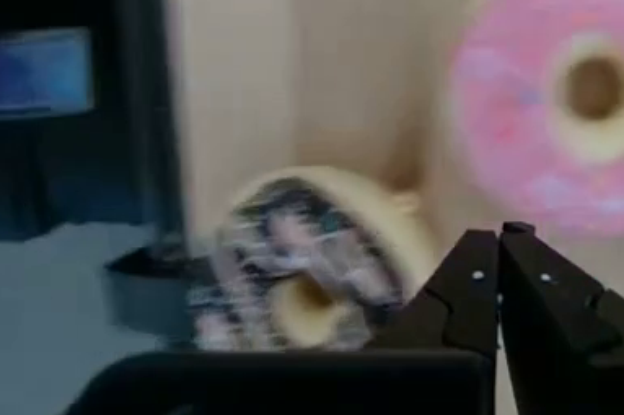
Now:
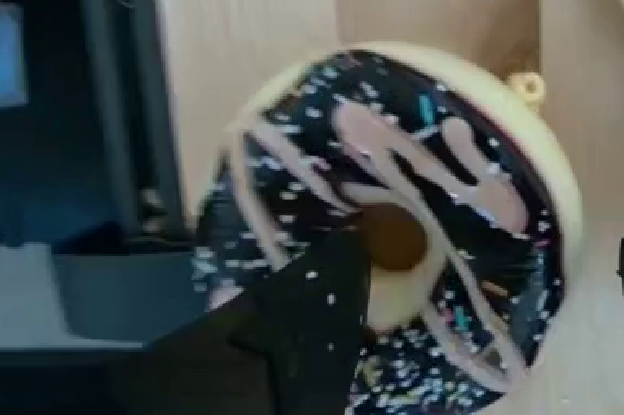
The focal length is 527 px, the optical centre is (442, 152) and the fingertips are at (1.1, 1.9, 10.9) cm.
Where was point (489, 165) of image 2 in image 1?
[364, 258]
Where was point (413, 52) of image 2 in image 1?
[332, 179]
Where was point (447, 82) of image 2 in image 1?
[348, 204]
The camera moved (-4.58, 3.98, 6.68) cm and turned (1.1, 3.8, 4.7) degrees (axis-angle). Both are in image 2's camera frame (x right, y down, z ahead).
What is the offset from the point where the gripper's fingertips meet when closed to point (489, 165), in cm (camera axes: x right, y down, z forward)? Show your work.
Match in image 1: (364, 258)
Lens distortion: small
Without the rotation = (364, 258) rotated by (-1.1, -3.8, -4.7) degrees = (337, 277)
Parallax in x = 337 - 489 = -152 px
Pixels from centre = 337 - 442 = -105 px
Depth = (focal length * move right - pixels from centre * move ahead) / parallax = (527 * (-4.58) - (-105) * 6.68) / (-152) = (-2413.66 - (-701.4)) / (-152) = -1712.26 / (-152) = 11.3 cm
Right of the camera = (x - centre x) * depth / focal length = (489 - 442) * 11.3 / 527 = 1.0 cm
Down from the camera = (y - centre y) * depth / focal length = (165 - 152) * 11.3 / 527 = 0.3 cm
From the fingertips = (right, down, depth) - fingertips = (1.0, 0.3, 11.3) - (1.1, 1.9, 10.9) = (-0.1, -1.6, 0.4) cm
Between the fingers? maybe
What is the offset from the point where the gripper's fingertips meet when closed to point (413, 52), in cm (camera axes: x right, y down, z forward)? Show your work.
Match in image 1: (332, 179)
Lens distortion: small
Without the rotation = (332, 179) rotated by (-1.1, -3.8, -4.7) degrees = (298, 200)
Parallax in y = 200 - 52 = 148 px
Pixels from centre = 200 - 152 = 48 px
Depth = (focal length * move down - pixels from centre * move ahead) / parallax = (527 * 3.98 - 48 * 6.68) / 148 = (2097.46 - 320.64) / 148 = 1776.82 / 148 = 12.0 cm
Right of the camera = (x - centre x) * depth / focal length = (413 - 442) * 12.0 / 527 = -0.7 cm
Down from the camera = (y - centre y) * depth / focal length = (52 - 152) * 12.0 / 527 = -2.3 cm
From the fingertips = (right, down, depth) - fingertips = (-0.7, -2.3, 12.0) - (1.1, 1.9, 10.9) = (-1.8, -4.2, 1.1) cm
Between the fingers? no
